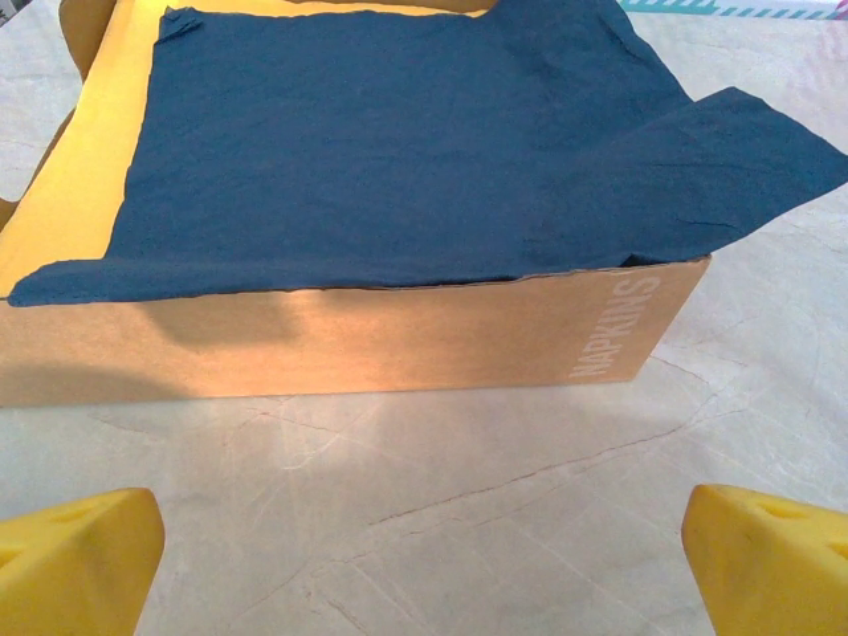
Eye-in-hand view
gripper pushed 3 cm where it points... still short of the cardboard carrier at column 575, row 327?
yep
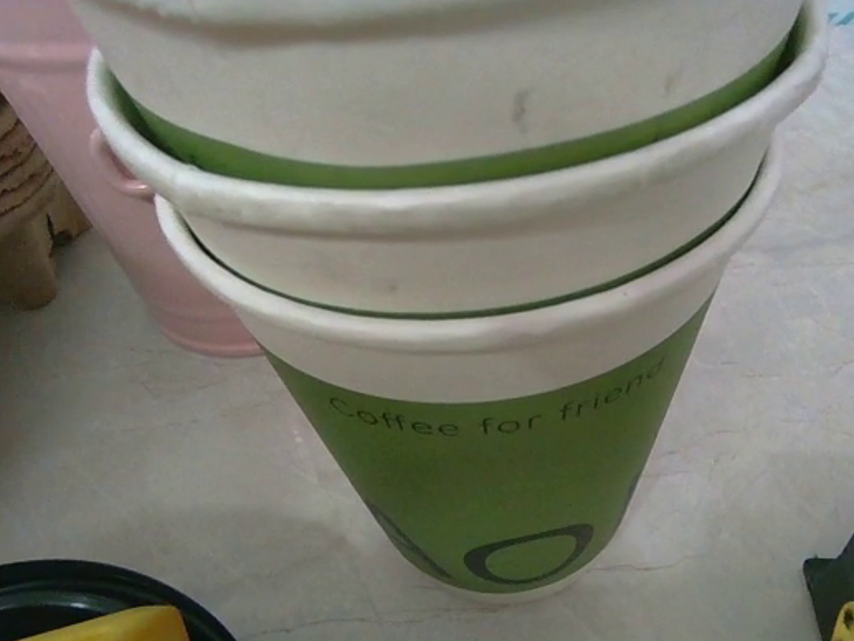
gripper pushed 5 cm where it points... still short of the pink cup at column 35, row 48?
yep
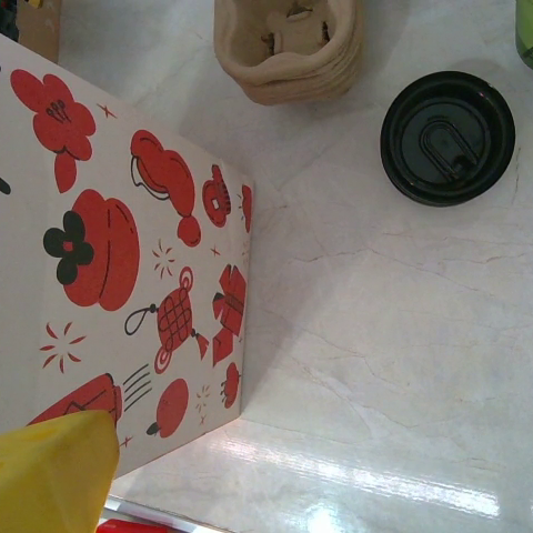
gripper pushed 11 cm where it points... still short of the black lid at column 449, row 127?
yep
